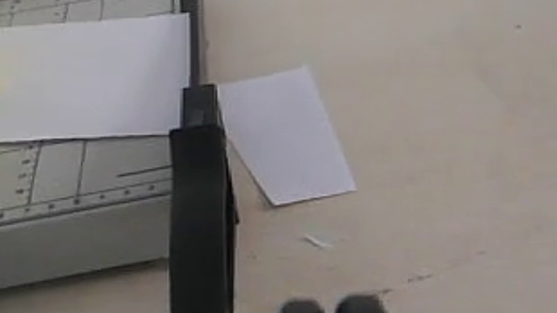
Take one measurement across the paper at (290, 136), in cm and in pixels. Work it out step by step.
Physical size ≈ 4.7 cm
Edges: (241, 156), (329, 121)
Size in pixels = sqrt((329 - 241)^2 + (156 - 121)^2) = 95 px
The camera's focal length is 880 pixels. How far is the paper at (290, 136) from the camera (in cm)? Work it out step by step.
Distance = focal length * physical size / size in pixels = 880 * 4.7 / 95 = 43.5 cm
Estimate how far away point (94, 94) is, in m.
0.42
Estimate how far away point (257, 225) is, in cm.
38.6
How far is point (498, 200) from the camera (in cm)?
37.8
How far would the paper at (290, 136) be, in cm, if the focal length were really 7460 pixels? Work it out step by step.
Distance = focal length * physical size / size in pixels = 7460 * 4.7 / 95 = 369.1 cm
